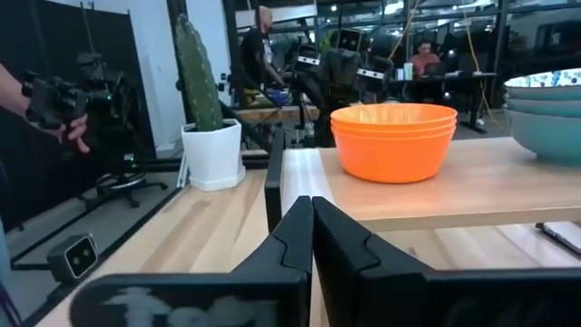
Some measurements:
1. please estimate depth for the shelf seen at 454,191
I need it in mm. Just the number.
255
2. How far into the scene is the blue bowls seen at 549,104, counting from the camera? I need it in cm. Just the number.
25.7
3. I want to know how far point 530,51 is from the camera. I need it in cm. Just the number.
346.0
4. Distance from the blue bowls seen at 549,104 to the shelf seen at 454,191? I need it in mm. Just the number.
114
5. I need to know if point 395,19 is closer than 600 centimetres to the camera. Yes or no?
Yes
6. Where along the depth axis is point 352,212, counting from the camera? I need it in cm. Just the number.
23.2
